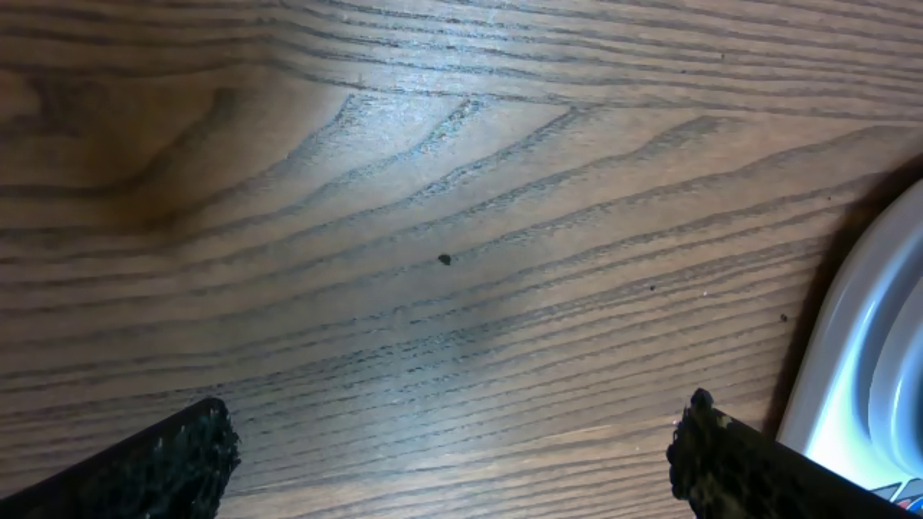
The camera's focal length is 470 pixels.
With respect to the gripper tips, the lateral displacement of the white scale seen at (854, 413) is 0.17m right.
The white scale lies ahead of the gripper tips, along the gripper axis, by 0.08m.
